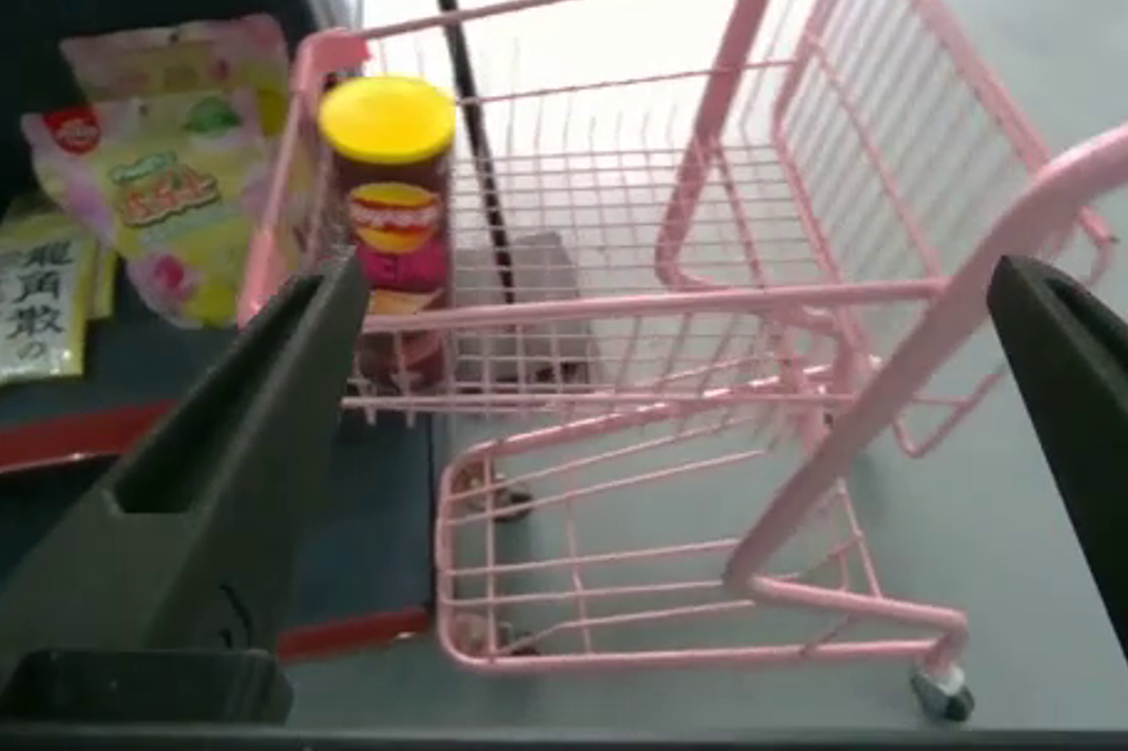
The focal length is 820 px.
From this photo, how wide is the yellow lid?
A: 0.178 m
B: 0.067 m
C: 0.109 m
B: 0.067 m
Can you tell how far the yellow lid is from the camera?
A: 0.087 m
B: 0.146 m
C: 0.411 m
D: 0.245 m
C: 0.411 m
